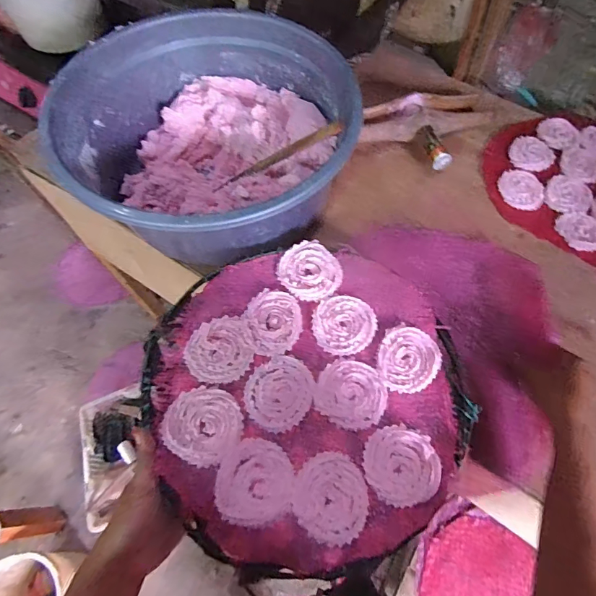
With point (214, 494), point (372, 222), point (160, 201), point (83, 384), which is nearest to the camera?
point (214, 494)

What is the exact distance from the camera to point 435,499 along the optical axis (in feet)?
1.303

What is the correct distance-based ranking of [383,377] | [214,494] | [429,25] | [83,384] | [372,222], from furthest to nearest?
[83,384], [429,25], [372,222], [383,377], [214,494]

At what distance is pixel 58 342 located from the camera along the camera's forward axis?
1.632 metres

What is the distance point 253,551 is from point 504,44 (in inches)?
40.25

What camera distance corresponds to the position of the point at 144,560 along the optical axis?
414mm

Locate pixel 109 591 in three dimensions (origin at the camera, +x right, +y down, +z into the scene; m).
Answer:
(-0.160, 0.252, 0.396)

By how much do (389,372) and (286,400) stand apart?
121 millimetres

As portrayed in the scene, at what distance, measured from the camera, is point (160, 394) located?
0.469 metres

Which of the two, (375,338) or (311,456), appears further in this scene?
(375,338)

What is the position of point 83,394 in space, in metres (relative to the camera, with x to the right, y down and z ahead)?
(-0.798, 0.353, 1.673)

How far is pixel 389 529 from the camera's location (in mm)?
394

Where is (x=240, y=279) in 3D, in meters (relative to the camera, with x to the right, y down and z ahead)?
(-0.069, -0.026, 0.531)

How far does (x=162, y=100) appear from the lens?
27.93 inches

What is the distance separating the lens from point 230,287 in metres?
0.523

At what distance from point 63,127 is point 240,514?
20.43 inches

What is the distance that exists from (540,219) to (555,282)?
113 millimetres

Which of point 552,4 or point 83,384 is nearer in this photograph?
point 552,4

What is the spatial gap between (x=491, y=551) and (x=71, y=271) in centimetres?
173.2

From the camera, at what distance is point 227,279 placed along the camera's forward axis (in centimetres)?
53.0

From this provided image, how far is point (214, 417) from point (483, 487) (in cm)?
31.9

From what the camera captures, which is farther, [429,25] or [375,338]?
[429,25]

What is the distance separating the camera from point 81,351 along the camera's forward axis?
1672 millimetres
